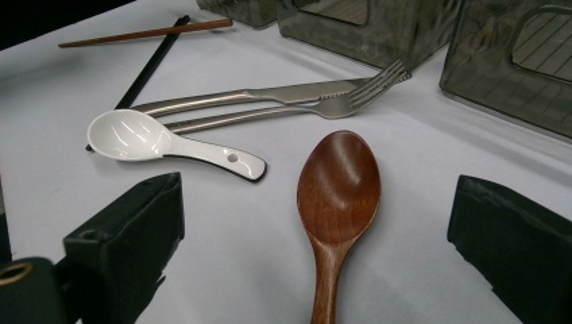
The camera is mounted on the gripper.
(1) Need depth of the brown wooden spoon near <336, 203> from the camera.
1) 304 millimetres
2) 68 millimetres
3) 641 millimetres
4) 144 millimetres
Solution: 4)
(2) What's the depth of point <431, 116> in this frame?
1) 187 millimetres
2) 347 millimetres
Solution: 1)
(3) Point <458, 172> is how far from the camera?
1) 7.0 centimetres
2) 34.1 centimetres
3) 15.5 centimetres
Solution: 3)
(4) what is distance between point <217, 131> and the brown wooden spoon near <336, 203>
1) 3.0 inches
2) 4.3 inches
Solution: 2)
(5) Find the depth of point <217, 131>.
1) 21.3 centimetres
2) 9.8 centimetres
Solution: 1)
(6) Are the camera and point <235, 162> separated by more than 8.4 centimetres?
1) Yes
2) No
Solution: 1)
